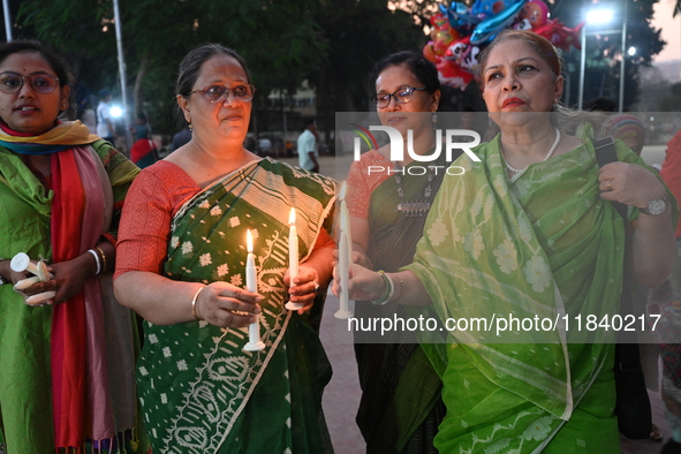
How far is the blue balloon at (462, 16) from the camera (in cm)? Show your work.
Edge pixels: (450, 3), (471, 29)
True size ≈ 31.2 cm
Size in the image = √((471 - 450)² + (29 - 3)²) = 33 px
Focal length ≈ 580 px
Depth = focal length · true size / size in the image = 580 · 31.2 / 33 = 548.4 cm
